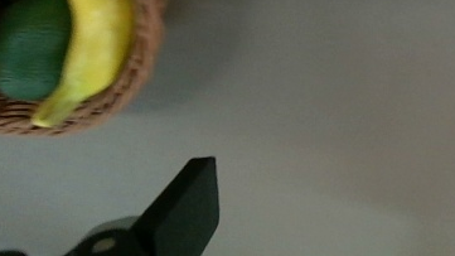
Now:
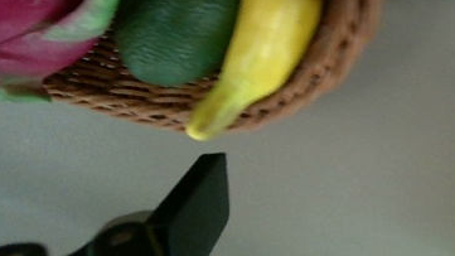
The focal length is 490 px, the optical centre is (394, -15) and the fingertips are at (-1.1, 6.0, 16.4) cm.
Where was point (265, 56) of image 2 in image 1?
[88, 60]
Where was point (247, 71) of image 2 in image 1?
[77, 73]
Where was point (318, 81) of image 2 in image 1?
[136, 73]
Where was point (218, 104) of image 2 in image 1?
[57, 99]
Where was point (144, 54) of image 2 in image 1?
[5, 75]
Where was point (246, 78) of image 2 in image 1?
[77, 79]
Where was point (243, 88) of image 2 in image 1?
[76, 86]
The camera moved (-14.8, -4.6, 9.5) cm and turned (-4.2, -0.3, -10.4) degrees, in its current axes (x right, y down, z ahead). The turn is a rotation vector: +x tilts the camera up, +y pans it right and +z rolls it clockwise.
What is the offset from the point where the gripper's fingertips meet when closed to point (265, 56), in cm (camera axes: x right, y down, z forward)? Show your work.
Same point in image 1: (88, 60)
Lens distortion: small
Corrected for the turn = (88, 60) rotated by (4.2, 0.3, 10.4) degrees = (88, -32)
Shift in x = 88 − 265 = -177 px
Pixels from centre = 88 − 394 = -306 px
Depth = (focal length × move right − pixels from centre × move ahead) ÷ shift = (490 × (-14.8) − (-306) × 9.5) ÷ (-177) = (-7252 − (-2907)) ÷ (-177) = -4345 ÷ (-177) = 24.5 cm
Right of the camera = (x − centre x) × depth ÷ focal length = (265 − 394) × 24.5 ÷ 490 = -6.5 cm
Down from the camera = (y − centre y) × depth ÷ focal length = (56 − (-15)) × 24.5 ÷ 490 = 3.5 cm
Offset = (right, down, depth) − fingertips = (-6.5, 3.5, 24.5) − (-1.1, 6.0, 16.4) = (-5.4, -2.5, 8.1) cm
Would closing now pinch that exact spot? no
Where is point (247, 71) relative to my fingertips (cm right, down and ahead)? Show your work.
Same point in image 1: (77, 73)
Lens distortion: small
Corrected for the turn = (77, 73) rotated by (4.2, 0.3, 10.4) degrees = (75, -21)
Shift in x = 75 − 247 = -172 px
Pixels from centre = 75 − 394 = -319 px
Depth = (focal length × move right − pixels from centre × move ahead) ÷ shift = (490 × (-14.8) − (-319) × 9.5) ÷ (-172) = (-7252 − (-3030.5)) ÷ (-172) = -4221.5 ÷ (-172) = 24.5 cm
Right of the camera = (x − centre x) × depth ÷ focal length = (247 − 394) × 24.5 ÷ 490 = -7.3 cm
Down from the camera = (y − centre y) × depth ÷ focal length = (71 − (-15)) × 24.5 ÷ 490 = 4.3 cm
Offset = (right, down, depth) − fingertips = (-7.3, 4.3, 24.5) − (-1.1, 6.0, 16.4) = (-6.2, -1.7, 8.1) cm
Would closing now pinch that exact spot? no
